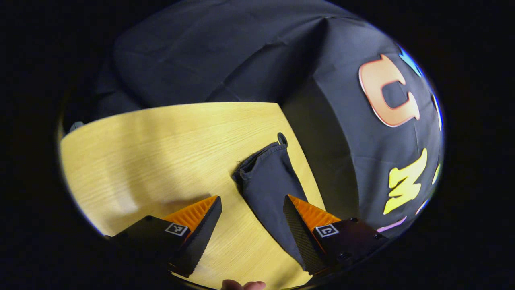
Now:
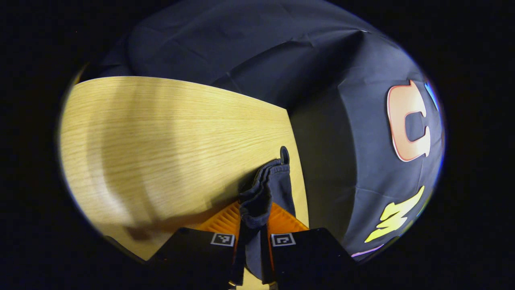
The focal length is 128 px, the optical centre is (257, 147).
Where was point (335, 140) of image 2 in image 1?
[322, 120]
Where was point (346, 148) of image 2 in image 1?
[333, 124]
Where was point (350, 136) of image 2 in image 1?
[333, 114]
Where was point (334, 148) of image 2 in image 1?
[323, 127]
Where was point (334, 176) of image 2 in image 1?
[330, 150]
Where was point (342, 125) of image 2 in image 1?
[325, 106]
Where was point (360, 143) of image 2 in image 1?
[343, 118]
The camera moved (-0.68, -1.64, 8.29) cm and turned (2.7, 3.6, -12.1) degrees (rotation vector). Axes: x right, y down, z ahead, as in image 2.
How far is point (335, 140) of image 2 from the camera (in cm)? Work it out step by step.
Same point in image 1: (322, 120)
Lens distortion: too large to triangulate
Depth ≈ 28.3 cm
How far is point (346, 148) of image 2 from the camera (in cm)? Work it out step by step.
Same point in image 1: (333, 124)
Lens distortion: too large to triangulate
Depth ≈ 26.4 cm
